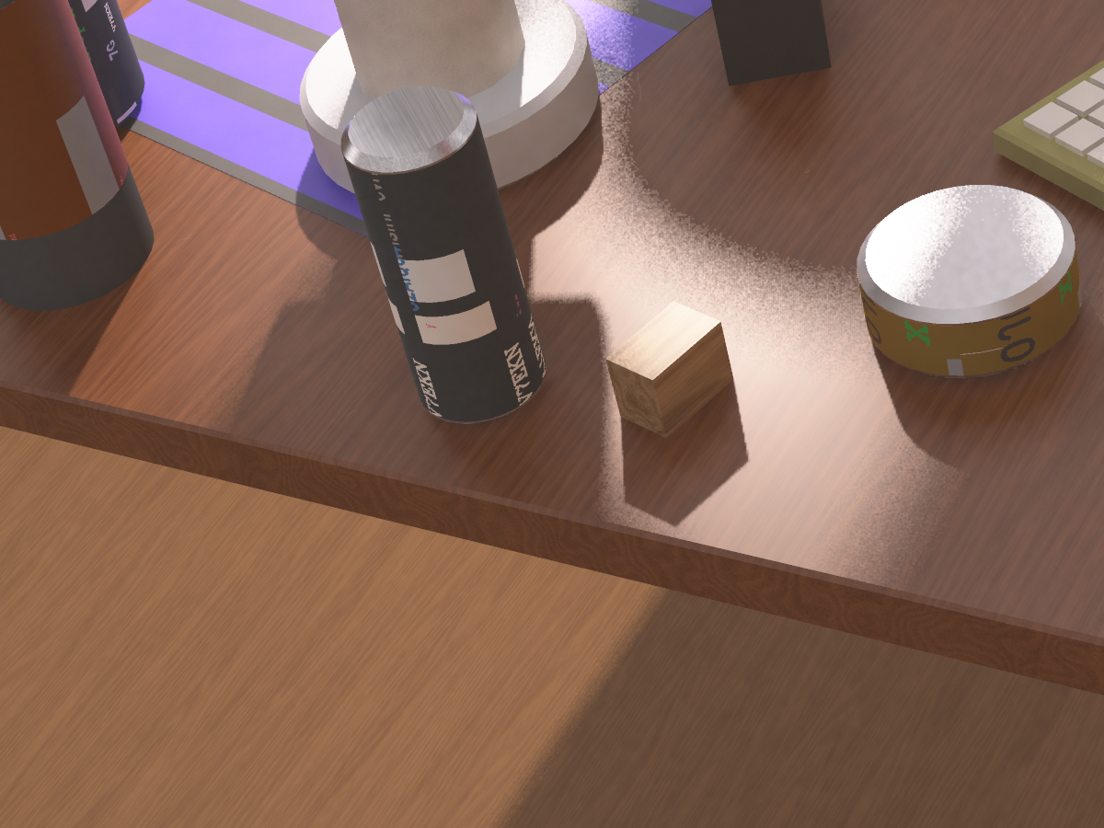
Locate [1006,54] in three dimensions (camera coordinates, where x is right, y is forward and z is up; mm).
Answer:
(200, 1317, 158)

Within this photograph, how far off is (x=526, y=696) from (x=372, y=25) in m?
0.869

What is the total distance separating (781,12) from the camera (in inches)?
51.89

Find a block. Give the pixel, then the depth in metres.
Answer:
[670,369], 1.158 metres

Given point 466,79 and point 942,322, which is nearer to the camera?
point 942,322

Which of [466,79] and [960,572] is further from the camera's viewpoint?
[466,79]

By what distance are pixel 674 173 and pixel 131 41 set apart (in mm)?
291

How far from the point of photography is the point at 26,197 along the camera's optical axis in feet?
4.208

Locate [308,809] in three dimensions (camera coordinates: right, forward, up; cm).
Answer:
(-16.6, 204.5, -26.9)

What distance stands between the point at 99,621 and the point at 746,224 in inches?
42.60

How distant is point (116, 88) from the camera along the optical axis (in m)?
1.407

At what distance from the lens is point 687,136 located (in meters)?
1.321

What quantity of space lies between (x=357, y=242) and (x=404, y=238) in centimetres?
17.7

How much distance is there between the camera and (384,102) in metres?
1.147

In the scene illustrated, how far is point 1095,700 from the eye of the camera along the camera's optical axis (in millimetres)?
1969

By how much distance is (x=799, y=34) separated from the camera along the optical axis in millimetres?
1326

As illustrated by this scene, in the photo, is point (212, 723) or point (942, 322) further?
point (212, 723)

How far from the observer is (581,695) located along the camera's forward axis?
2.072m
